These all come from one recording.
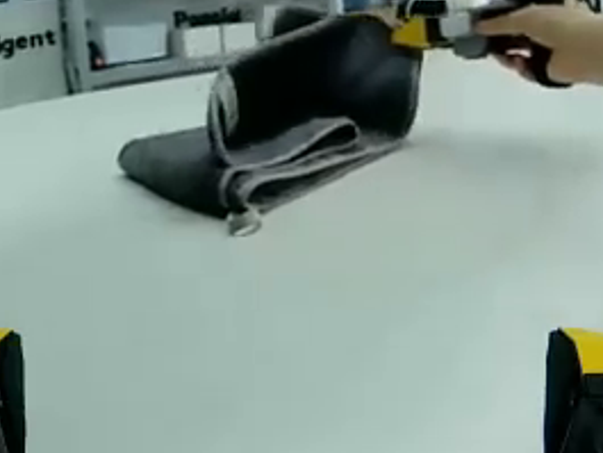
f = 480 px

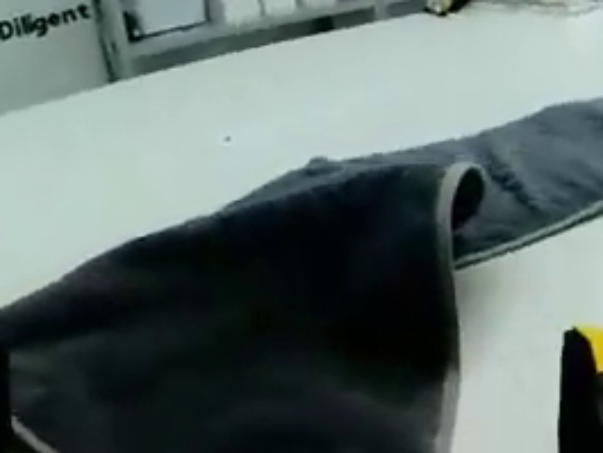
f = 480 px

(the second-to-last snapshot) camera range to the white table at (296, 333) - 21.6 cm.
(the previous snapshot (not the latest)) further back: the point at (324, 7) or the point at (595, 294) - The point at (324, 7).
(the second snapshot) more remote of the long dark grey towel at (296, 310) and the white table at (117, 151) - The white table.
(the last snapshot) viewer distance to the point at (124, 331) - 25.3 cm.
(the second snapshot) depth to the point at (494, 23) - 109.1 cm.
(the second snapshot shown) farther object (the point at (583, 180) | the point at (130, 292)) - The point at (583, 180).
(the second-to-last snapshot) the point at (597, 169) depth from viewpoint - 36.1 cm.
